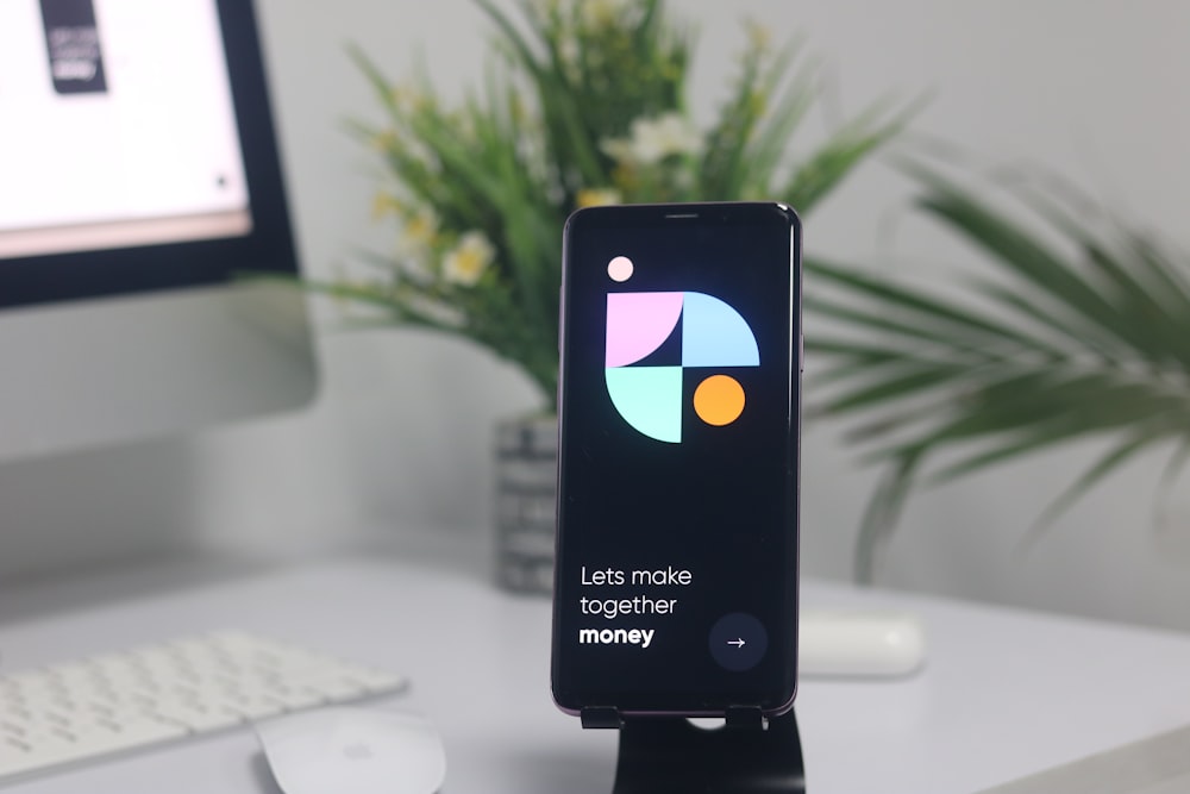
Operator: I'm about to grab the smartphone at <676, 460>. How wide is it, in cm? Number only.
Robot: 8.4
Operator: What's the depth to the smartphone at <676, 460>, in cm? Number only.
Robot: 74.4
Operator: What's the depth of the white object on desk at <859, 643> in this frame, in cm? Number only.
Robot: 87.1
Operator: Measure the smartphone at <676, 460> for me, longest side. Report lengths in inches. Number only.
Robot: 7.0
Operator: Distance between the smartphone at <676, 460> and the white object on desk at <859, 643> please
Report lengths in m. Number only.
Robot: 0.170
